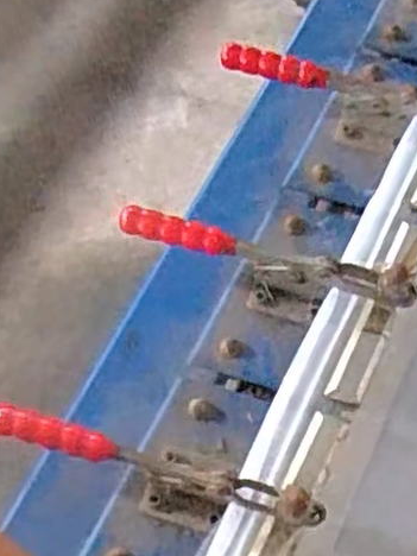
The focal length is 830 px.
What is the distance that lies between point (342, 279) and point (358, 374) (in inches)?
2.61

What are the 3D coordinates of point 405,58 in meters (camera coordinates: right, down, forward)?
(0.171, -0.190, 0.702)

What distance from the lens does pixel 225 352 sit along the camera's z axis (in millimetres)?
596

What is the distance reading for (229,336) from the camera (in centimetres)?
59.8

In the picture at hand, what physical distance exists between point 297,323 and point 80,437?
17.4 cm

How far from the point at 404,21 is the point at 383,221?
0.22 m

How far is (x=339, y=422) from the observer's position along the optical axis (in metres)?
0.55

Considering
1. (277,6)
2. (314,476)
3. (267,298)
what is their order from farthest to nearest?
(277,6), (267,298), (314,476)

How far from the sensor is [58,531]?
0.56 meters

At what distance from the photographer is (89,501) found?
1.850 ft

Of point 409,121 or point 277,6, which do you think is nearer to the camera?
point 409,121

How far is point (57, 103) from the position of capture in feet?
5.33

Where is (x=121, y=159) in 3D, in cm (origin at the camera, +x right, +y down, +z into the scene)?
(-16.6, -22.8, 160.6)

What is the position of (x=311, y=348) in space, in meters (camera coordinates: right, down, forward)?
(0.071, 0.048, 0.563)

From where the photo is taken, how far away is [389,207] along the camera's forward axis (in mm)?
619

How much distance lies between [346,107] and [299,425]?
26.4cm

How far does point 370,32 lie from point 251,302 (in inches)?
11.43

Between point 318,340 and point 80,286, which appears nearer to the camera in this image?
point 318,340

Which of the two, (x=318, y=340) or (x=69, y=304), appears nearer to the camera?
(x=318, y=340)

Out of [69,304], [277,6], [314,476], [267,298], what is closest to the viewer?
[314,476]

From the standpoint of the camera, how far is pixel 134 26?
1.60m

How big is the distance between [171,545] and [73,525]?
7.0 centimetres

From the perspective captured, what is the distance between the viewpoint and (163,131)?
159.7cm
